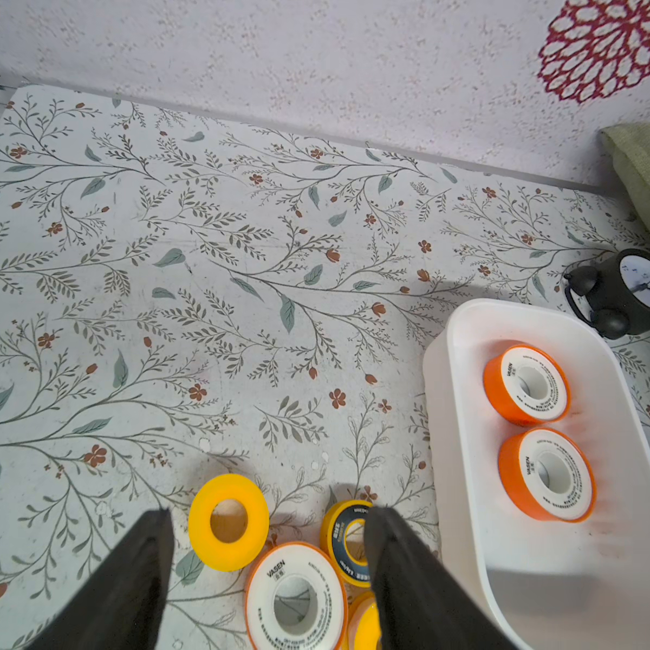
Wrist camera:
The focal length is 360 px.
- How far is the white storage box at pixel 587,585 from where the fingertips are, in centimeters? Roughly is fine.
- 35 cm
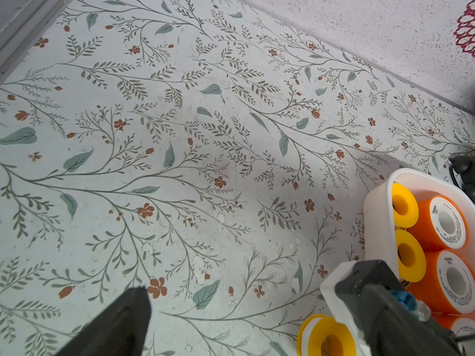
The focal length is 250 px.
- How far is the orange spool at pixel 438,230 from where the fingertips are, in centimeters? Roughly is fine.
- 34 cm
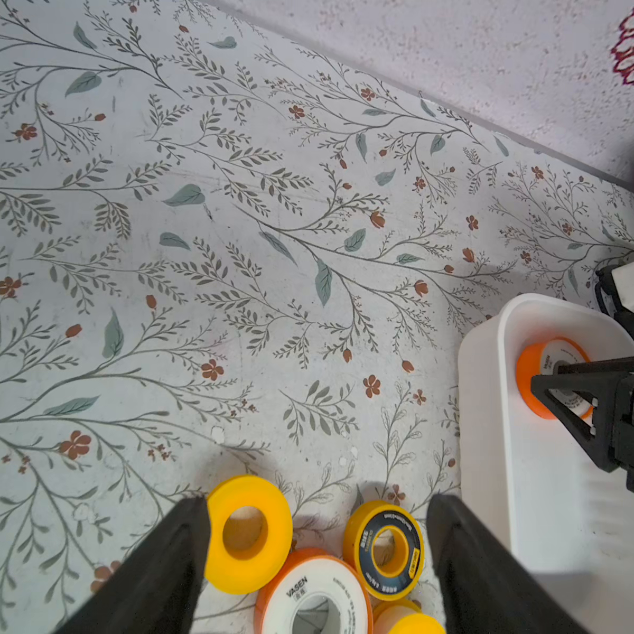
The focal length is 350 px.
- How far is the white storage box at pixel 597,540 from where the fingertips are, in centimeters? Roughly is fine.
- 35 cm
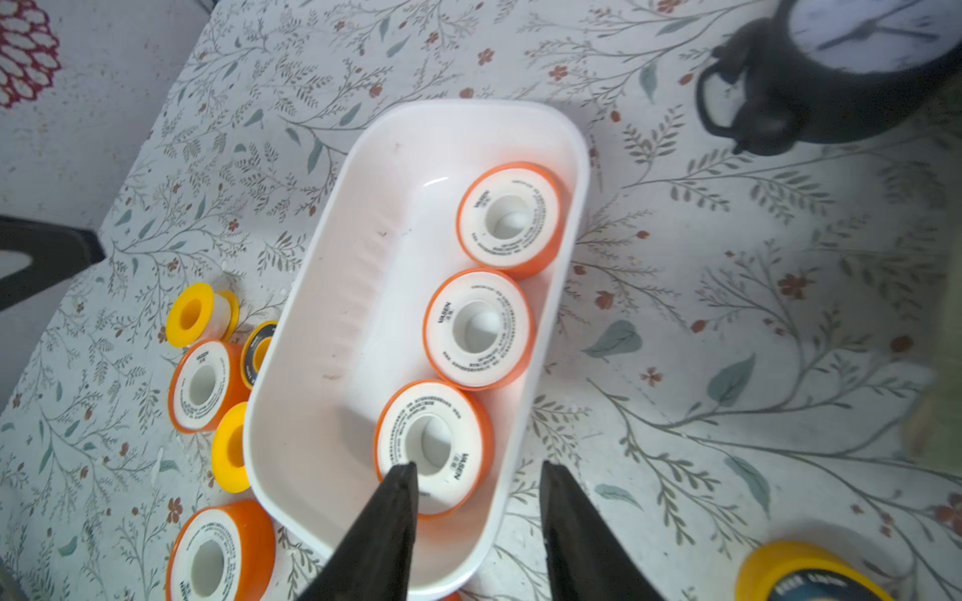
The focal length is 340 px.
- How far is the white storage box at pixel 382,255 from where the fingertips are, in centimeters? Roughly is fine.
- 21 cm
